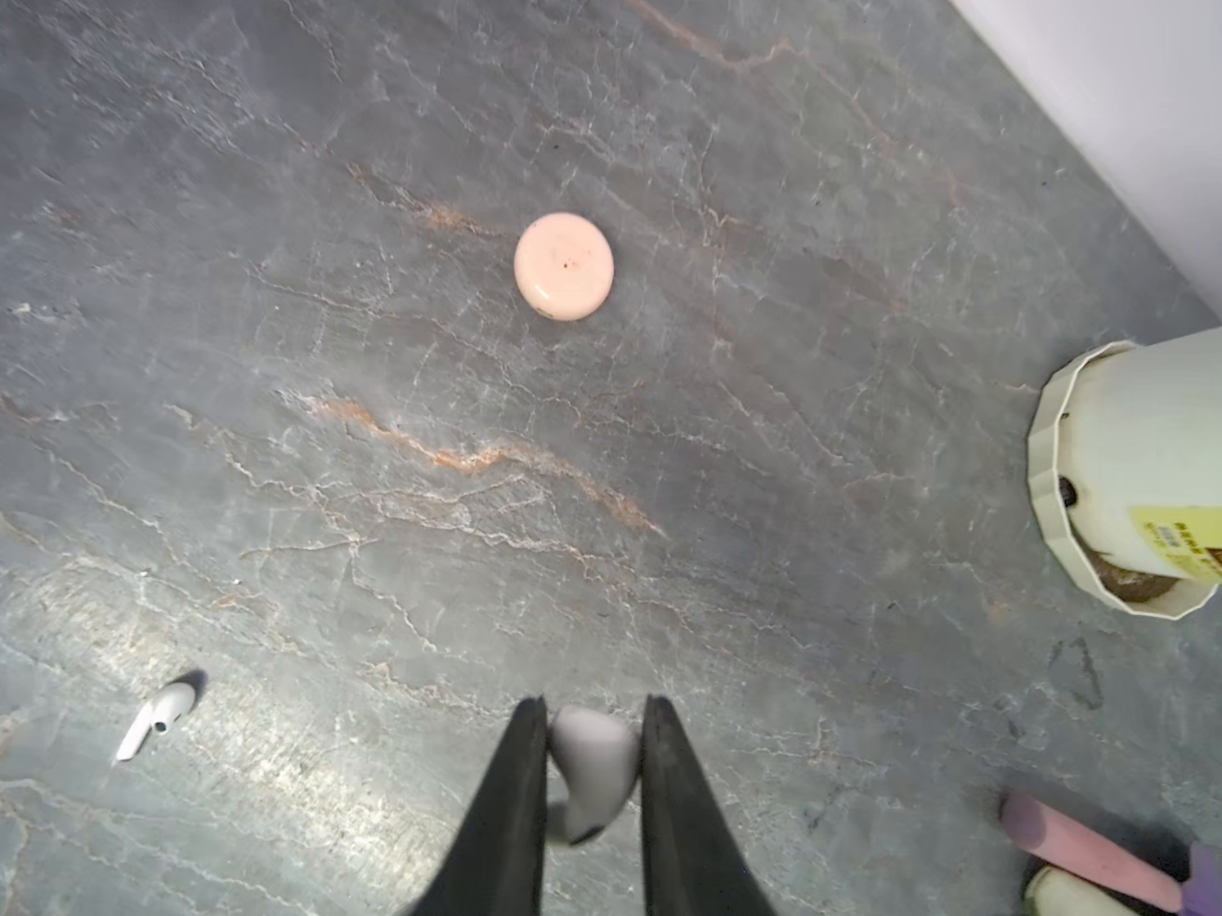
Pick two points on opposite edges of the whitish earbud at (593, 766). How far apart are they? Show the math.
Actual size ≈ 2.3 cm
Endpoints: (592, 836), (595, 710)
Size in pixels = √((595 - 592)² + (836 - 710)²) = 126 px
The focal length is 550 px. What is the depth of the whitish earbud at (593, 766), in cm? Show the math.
Depth = focal length × actual size / size in pixels = 550 × 2.3 / 126 = 10.0 cm
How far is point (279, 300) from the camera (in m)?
0.248
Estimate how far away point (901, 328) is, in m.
0.339
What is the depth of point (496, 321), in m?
0.273
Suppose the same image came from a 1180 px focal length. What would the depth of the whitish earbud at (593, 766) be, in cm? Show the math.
Depth = focal length × actual size / size in pixels = 1180 × 2.3 / 126 = 21.5 cm
